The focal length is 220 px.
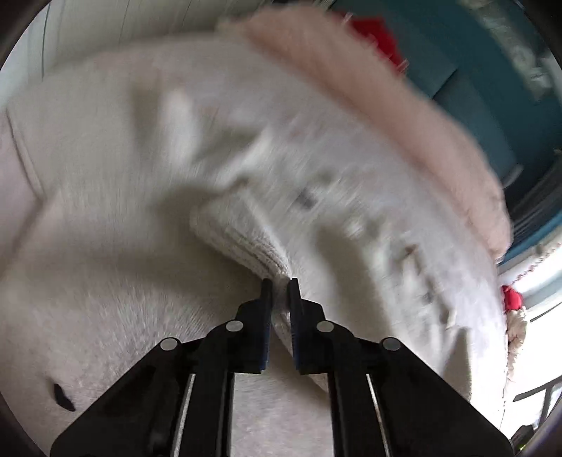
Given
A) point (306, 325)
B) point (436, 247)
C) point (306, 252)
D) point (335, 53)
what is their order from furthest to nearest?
point (335, 53) > point (436, 247) > point (306, 252) > point (306, 325)

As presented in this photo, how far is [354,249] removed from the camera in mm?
210

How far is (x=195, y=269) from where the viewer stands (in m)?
0.131

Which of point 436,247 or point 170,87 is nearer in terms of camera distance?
point 170,87

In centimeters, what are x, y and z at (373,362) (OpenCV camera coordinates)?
(3.5, 4.9, 6.4)

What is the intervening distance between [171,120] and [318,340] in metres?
0.249

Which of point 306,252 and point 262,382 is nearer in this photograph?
point 262,382

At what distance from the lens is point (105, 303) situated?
0.090 m

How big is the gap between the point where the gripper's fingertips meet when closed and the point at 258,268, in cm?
1.7

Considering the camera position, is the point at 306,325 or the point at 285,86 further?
the point at 285,86

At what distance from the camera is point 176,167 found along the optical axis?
0.569 ft

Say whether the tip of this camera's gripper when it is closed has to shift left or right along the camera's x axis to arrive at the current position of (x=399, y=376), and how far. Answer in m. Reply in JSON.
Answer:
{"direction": "right", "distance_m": 0.039}

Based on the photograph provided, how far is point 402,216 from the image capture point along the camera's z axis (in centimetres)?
33.9

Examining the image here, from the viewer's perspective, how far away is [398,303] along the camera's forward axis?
20.4cm

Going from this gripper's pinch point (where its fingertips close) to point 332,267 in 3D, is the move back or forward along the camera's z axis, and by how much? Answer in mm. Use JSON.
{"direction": "forward", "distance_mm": 54}

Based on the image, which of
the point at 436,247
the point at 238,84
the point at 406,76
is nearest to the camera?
the point at 238,84

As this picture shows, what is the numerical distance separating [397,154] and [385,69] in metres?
0.316

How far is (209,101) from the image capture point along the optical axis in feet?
0.808

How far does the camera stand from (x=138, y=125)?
17.4 cm

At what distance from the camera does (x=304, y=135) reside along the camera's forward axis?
31.1 cm

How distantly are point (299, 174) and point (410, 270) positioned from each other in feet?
0.634

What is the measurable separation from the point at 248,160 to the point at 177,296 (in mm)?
136

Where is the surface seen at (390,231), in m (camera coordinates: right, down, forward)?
(0.163, 0.002, 0.294)

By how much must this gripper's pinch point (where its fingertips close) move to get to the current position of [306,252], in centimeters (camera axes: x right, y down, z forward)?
(2.1, -1.6, 4.8)

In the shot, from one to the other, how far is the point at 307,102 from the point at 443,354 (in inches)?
20.29

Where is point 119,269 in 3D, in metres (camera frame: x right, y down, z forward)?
(-0.100, 0.024, 0.105)

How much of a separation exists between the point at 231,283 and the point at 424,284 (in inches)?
10.46
